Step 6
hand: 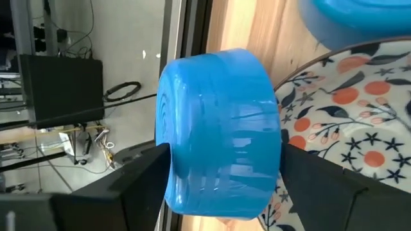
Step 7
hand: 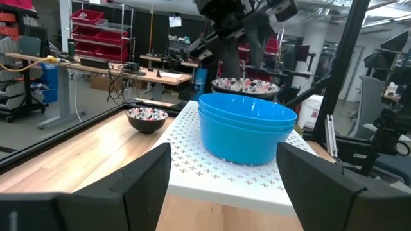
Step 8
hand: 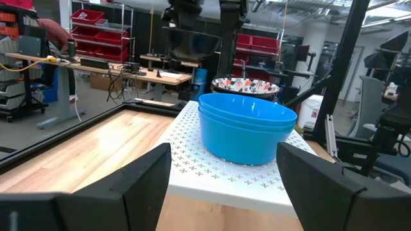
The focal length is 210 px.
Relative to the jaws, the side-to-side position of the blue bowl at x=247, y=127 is 3.0 cm to the right.
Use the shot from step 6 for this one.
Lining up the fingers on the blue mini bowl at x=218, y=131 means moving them 0.5 cm to the left and 1.8 cm up.
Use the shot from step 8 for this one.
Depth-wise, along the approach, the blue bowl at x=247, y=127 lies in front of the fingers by 9.6 cm.
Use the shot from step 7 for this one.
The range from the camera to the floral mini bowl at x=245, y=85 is 36.9 cm.
